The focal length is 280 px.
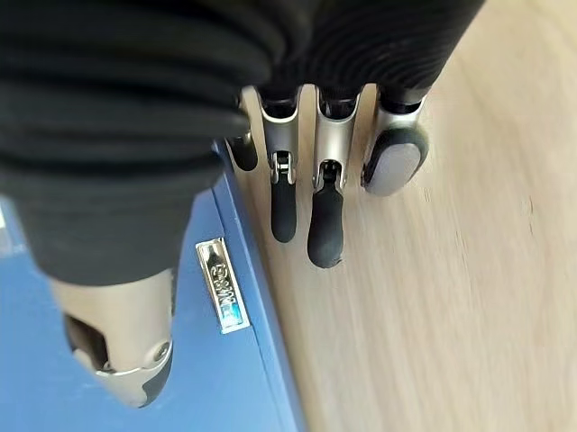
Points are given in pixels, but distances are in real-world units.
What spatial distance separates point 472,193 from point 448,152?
23mm

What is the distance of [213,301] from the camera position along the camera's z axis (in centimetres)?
14.9

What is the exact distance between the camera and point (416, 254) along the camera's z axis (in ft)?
0.479

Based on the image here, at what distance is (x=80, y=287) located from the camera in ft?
0.213

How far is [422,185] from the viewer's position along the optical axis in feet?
0.466

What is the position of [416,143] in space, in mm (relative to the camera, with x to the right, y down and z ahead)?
(50, -31, 101)

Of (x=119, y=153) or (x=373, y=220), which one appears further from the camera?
(x=373, y=220)

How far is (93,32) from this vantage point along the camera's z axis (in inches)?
1.55

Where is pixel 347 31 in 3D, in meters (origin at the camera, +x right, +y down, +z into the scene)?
(0.016, -0.044, 0.062)

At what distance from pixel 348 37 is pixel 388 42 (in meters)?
0.011

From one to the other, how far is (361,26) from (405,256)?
4.58 inches

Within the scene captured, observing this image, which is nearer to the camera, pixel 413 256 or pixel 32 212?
pixel 32 212

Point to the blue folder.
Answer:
(207, 379)

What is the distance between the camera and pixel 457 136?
13.6 cm

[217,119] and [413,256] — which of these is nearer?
[217,119]

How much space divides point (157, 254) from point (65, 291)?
23 mm

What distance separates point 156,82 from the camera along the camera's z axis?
0.044 metres

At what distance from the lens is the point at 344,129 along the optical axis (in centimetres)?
11.7
